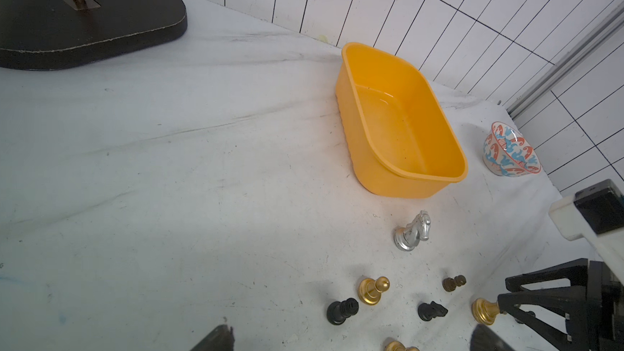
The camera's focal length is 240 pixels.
Q: How far is it, along the gripper's heading, from the fingertips to the black pawn seen at (339, 310)?
1: 5.4 cm 2: 8.3 cm
A: 2
Q: Lateral shift needed to align the end effector with the black pawn seen at (339, 310)? In cm, please.
A: Left 0.5 cm.
